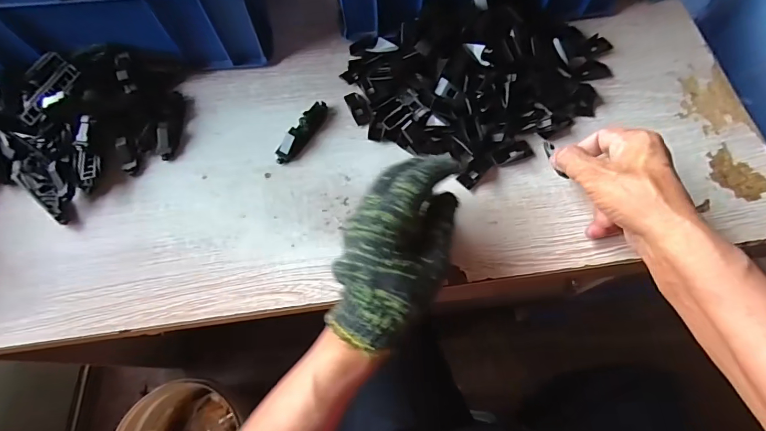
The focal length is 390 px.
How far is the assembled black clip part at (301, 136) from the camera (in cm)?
41.4
